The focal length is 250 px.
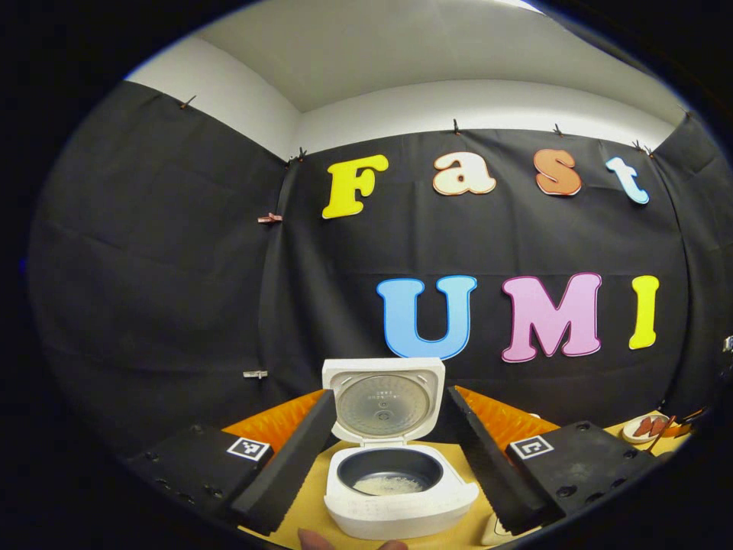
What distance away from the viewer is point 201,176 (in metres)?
0.733

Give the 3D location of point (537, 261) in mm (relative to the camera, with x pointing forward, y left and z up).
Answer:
(631, -537, 50)

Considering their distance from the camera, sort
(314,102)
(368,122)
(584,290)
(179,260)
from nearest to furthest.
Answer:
1. (584,290)
2. (179,260)
3. (368,122)
4. (314,102)

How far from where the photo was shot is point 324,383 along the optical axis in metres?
0.404

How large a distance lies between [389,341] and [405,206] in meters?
0.541

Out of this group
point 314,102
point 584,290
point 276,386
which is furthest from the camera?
point 314,102

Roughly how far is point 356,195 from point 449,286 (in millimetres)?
551

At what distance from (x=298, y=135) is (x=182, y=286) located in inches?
48.33

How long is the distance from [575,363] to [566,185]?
0.717m

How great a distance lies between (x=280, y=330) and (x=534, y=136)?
1435 mm

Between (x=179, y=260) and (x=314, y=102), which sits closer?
(x=179, y=260)

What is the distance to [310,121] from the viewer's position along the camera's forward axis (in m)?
1.296

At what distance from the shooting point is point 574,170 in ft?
1.981

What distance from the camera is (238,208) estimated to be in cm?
89.7

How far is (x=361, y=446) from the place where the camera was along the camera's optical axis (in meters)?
0.421

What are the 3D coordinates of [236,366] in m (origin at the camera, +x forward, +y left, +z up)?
(0.782, 0.507, -0.391)

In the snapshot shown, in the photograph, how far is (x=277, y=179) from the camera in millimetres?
1097

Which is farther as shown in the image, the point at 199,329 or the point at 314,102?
the point at 314,102

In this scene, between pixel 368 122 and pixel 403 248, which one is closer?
pixel 403 248

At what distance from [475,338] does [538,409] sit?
0.372 meters

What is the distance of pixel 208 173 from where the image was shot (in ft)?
2.477

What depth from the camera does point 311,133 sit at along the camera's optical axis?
123.0 cm

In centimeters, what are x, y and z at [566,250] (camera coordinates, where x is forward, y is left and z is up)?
(59.3, -64.7, 9.6)
